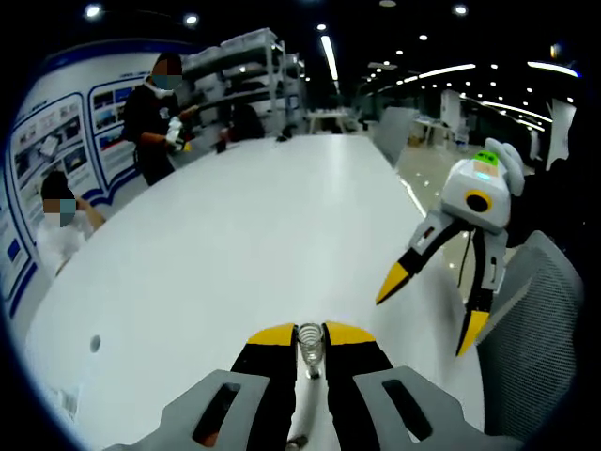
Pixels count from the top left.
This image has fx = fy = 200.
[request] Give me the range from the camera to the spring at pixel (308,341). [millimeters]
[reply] 109 mm.
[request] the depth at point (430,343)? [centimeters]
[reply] 17.8 cm.
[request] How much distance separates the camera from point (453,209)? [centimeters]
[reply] 16.1 cm.
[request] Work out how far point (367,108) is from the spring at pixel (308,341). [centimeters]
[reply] 544.9 cm.
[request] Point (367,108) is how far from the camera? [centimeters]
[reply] 423.0 cm.
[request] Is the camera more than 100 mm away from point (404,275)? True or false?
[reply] True.
